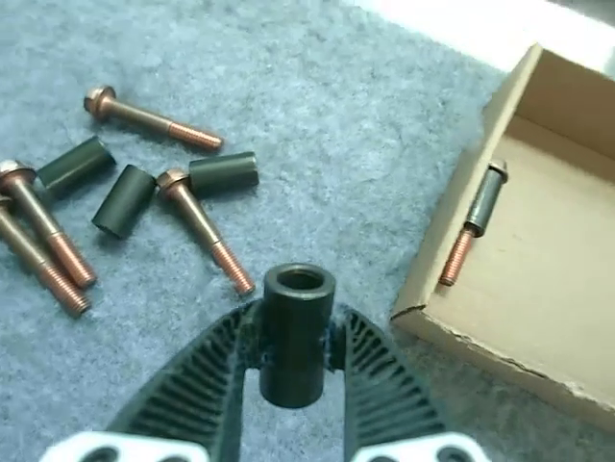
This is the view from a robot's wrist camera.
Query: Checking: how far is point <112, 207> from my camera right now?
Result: 21.2 centimetres
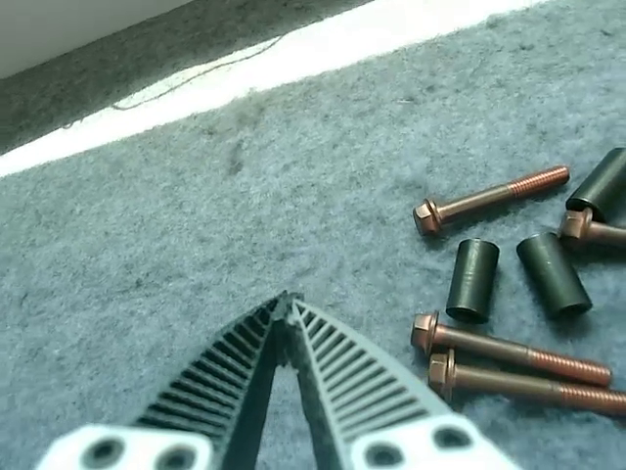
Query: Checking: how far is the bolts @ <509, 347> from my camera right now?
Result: 18.0 centimetres
